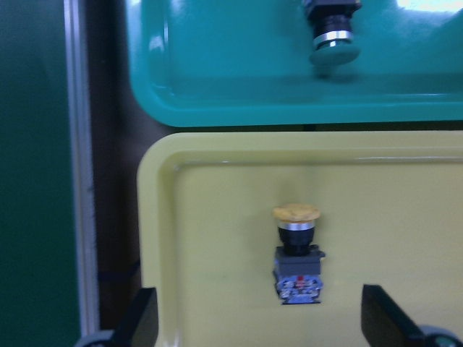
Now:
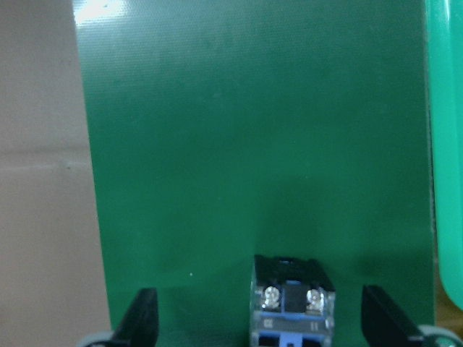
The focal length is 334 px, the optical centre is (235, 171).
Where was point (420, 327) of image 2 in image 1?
on the gripper
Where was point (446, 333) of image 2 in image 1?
on the gripper
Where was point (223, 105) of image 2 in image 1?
out of view
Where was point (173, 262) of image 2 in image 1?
out of view
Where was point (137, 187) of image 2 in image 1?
out of view
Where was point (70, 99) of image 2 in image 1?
out of view
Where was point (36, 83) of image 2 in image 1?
out of view
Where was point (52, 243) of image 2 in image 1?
out of view
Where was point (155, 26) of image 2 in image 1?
out of view
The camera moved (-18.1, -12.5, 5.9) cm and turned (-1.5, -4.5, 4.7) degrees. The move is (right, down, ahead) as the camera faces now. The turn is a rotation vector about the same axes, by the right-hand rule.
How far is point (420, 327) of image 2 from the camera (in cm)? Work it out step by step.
Same point in image 1: it moves with the camera, so can't triangulate
Depth by eye ≈ 15.1 cm
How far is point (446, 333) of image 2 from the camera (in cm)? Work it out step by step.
Same point in image 1: it moves with the camera, so can't triangulate
Depth by eye ≈ 10.8 cm
